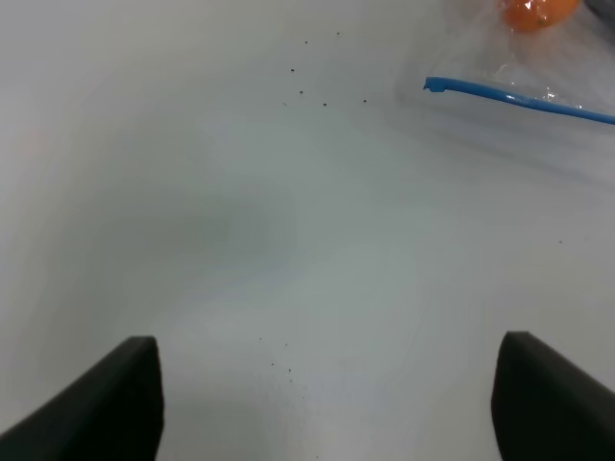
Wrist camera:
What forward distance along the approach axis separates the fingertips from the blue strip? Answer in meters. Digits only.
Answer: 0.416
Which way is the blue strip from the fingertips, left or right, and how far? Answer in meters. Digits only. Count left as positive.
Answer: -0.105
